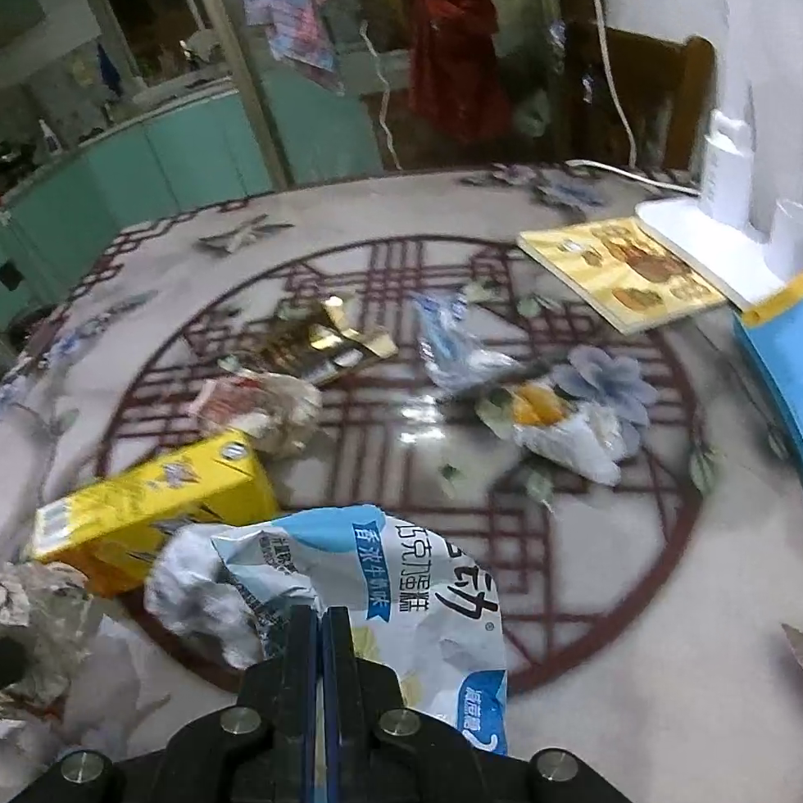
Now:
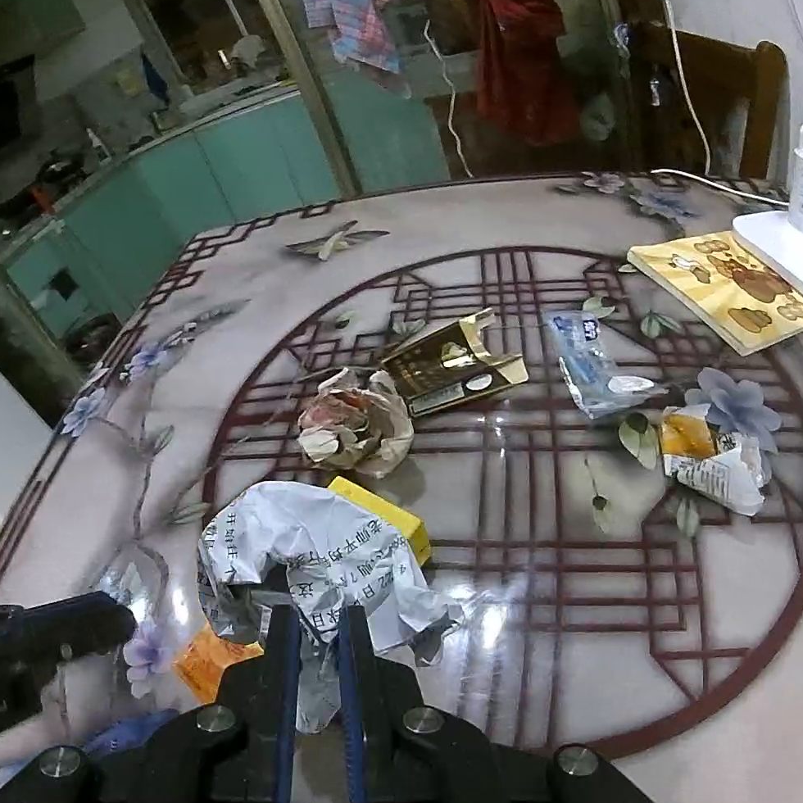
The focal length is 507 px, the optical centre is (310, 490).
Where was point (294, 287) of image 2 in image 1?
[200, 278]
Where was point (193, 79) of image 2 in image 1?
[147, 70]
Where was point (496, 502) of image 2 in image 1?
[347, 471]
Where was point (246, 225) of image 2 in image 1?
[168, 220]
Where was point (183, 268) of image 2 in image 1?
[106, 261]
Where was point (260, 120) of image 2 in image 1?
[208, 113]
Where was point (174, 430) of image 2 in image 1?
[78, 412]
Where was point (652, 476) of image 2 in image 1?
[506, 447]
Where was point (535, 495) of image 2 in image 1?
[385, 464]
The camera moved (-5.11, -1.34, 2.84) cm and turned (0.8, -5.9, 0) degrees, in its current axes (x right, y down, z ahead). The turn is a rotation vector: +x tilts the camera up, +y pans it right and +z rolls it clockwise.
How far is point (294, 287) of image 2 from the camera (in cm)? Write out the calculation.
Same point in image 1: (200, 278)
Lens distortion: too large to triangulate
Depth by eye ~ 49.7 cm
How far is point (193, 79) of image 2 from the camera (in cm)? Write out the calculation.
Same point in image 1: (147, 70)
Lens distortion: too large to triangulate
Depth by eye ~ 228.3 cm
